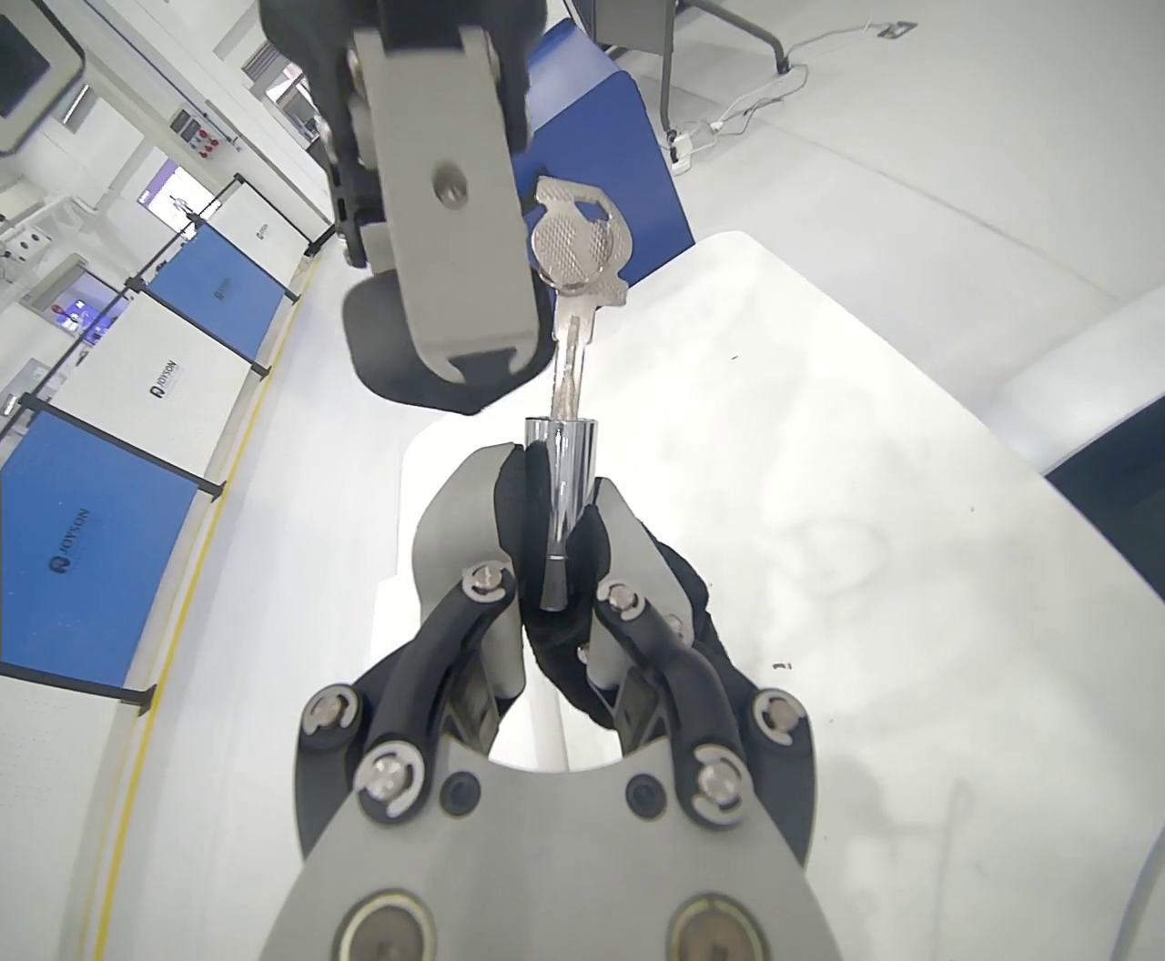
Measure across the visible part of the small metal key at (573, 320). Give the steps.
Physical span ≈ 6.2 cm
Edges: (564, 419), (586, 185)
Span in pixels = √((586 − 564)² + (419 − 185)²) = 235 px
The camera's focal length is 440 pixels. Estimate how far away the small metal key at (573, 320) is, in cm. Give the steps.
Distance = focal length × physical span ÷ span in pixels = 440 × 6.2 ÷ 235 = 11.6 cm
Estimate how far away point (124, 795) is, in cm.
195.1
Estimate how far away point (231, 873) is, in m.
1.322
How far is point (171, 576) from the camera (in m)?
2.671
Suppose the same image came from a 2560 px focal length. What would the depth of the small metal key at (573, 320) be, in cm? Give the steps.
Distance = focal length × physical span ÷ span in pixels = 2560 × 6.2 ÷ 235 = 67.5 cm
